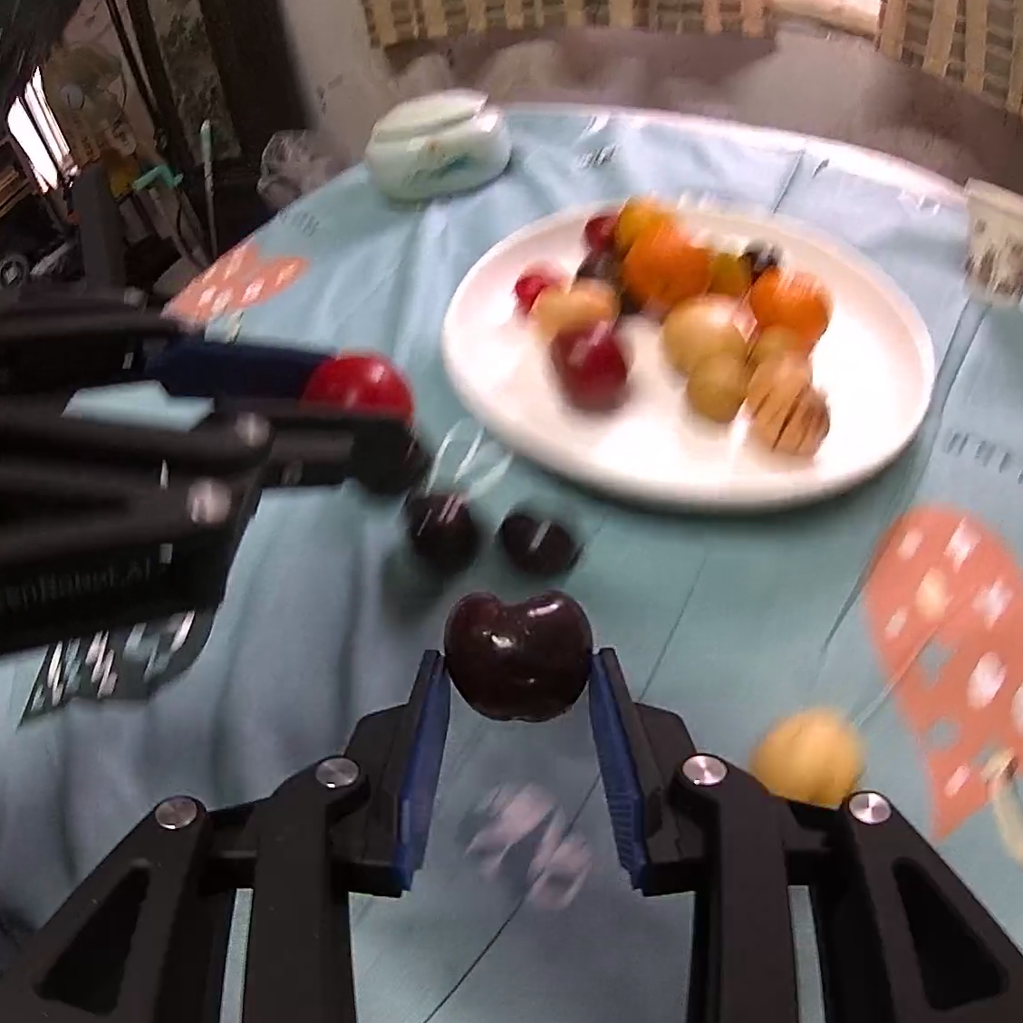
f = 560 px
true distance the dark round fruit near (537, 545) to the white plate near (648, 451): 2.7 inches.
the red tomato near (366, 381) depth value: 5.3 inches.
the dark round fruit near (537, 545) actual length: 1.3 inches.
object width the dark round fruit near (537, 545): 0.9 inches.
